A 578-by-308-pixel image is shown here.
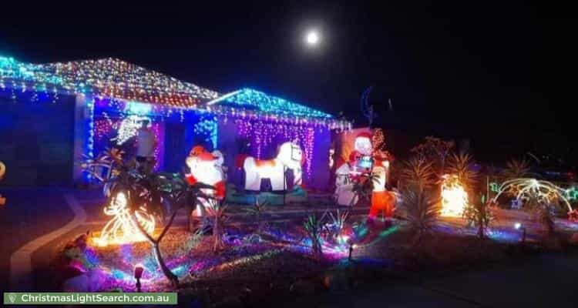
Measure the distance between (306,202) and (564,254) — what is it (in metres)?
7.28

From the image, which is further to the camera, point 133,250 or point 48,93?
point 48,93

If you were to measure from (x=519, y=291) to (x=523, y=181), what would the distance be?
7234mm

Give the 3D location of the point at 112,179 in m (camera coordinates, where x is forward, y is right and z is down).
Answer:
(5.22, -2.02, 0.30)

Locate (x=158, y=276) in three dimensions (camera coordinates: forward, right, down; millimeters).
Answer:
(5512, -1577, 1475)

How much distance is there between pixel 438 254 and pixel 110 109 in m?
12.6

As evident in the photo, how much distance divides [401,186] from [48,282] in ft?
23.4

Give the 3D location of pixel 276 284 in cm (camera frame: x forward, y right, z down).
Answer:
(528, -15, 151)

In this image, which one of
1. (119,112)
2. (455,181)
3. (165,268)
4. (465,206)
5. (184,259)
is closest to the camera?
(165,268)

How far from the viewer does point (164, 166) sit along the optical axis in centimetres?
1828

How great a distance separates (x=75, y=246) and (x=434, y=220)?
5.97 m

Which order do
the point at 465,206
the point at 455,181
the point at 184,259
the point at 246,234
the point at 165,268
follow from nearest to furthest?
the point at 165,268 → the point at 184,259 → the point at 246,234 → the point at 465,206 → the point at 455,181

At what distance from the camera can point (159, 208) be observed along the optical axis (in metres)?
5.23

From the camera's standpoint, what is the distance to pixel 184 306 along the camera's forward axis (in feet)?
13.9

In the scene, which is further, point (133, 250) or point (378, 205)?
point (378, 205)

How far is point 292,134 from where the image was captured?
1859 centimetres

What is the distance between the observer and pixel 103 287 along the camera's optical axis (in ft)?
15.8

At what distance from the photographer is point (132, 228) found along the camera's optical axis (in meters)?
7.40

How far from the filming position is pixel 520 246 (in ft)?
26.8

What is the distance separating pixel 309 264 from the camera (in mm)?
6289

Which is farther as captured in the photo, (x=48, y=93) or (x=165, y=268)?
(x=48, y=93)

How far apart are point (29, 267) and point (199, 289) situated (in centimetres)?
211

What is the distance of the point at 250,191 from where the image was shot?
13.6 meters
